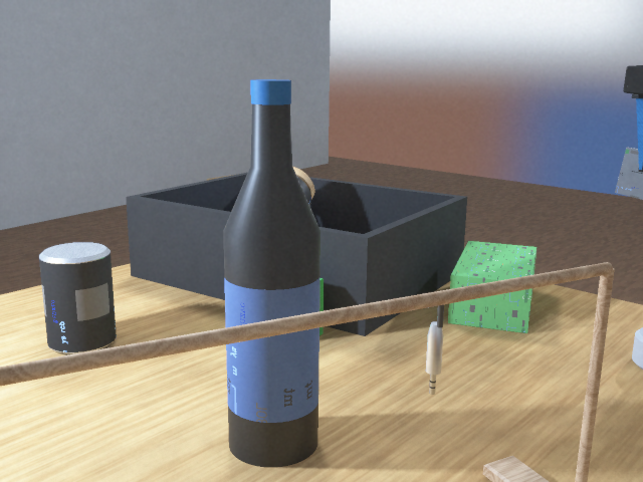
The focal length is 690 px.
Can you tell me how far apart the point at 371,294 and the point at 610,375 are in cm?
27.1

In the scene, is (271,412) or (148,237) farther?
(148,237)

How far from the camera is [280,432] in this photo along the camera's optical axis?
543mm

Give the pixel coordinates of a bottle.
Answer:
[269,290]

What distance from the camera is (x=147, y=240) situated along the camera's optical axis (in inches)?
38.81

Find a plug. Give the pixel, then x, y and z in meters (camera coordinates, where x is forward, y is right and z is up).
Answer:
(434, 354), at (0.380, 0.062, -0.063)

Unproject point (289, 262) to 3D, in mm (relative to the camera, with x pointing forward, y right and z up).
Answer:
(510, -23, -16)

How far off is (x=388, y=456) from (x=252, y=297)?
18.0 centimetres

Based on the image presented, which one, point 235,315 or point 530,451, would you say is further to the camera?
point 530,451

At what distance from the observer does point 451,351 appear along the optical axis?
77.1cm

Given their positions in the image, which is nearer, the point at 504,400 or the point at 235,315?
the point at 235,315

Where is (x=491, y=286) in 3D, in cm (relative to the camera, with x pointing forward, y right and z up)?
(38.5, 9.5, -2.6)

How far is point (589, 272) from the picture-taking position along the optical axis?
418mm

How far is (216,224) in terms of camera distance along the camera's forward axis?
904 millimetres

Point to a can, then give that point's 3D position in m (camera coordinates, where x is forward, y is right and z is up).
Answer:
(77, 297), at (0.732, -0.259, -0.060)

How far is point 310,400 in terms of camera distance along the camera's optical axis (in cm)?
55.4

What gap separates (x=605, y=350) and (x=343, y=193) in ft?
1.619

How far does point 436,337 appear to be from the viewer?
37.8cm

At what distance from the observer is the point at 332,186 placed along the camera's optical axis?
3.725 ft

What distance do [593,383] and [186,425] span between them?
347mm

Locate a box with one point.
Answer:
(492, 268)
